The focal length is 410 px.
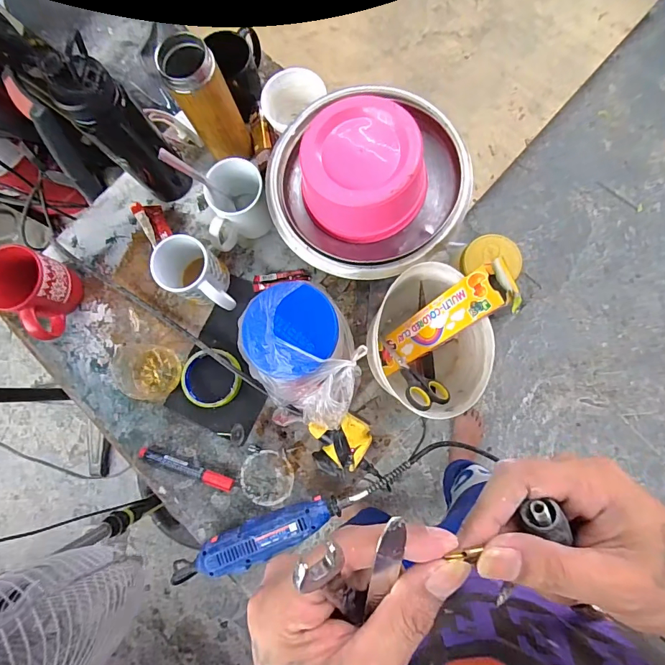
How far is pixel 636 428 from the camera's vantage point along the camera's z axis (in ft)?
4.144

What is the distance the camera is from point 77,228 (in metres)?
0.682

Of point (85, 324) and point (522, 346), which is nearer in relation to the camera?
point (85, 324)

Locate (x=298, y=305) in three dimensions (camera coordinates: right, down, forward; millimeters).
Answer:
(-41, -32, 498)

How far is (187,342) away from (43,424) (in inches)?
46.61

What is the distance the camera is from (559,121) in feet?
4.618

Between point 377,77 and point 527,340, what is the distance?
41.97 inches

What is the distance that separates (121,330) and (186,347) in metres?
0.110

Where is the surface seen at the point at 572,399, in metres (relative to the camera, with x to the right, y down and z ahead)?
(0.751, 0.210, 1.293)

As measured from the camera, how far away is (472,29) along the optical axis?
1472 millimetres

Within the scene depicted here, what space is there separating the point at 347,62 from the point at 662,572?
1.719 m

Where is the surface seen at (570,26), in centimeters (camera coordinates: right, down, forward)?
(81.7, -104.9, 141.9)

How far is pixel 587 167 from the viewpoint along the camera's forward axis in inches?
55.25

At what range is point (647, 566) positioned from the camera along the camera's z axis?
181 millimetres

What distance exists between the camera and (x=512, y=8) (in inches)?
56.54

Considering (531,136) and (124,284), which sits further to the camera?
(531,136)

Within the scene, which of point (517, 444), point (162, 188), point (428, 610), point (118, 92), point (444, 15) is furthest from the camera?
point (444, 15)

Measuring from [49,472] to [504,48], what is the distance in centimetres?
212.8

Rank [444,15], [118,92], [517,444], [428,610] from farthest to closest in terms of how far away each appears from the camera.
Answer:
[444,15] → [517,444] → [118,92] → [428,610]

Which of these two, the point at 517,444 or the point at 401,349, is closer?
the point at 401,349

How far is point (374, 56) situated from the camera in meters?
1.487

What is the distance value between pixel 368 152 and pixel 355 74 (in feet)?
4.126

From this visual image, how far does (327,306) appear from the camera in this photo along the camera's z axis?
49.8 cm
